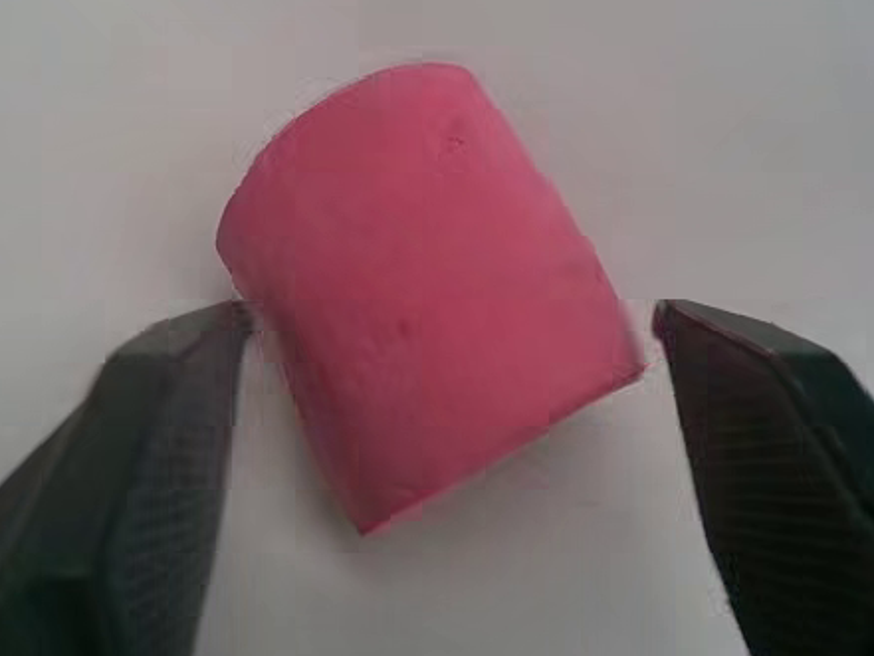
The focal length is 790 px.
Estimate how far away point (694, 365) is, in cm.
9.5
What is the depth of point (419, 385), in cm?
8.9
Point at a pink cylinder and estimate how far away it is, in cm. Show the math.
Pixel: (427, 288)
Opposite edges: (308, 109), (511, 452)
Size in the image = sqrt((511 - 308)^2 + (452 - 109)^2) = 399 px
Real size: about 4.8 cm
Depth = focal length * real size / size in the image = 790 * 4.8 / 399 = 9.5 cm
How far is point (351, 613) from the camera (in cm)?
9.7
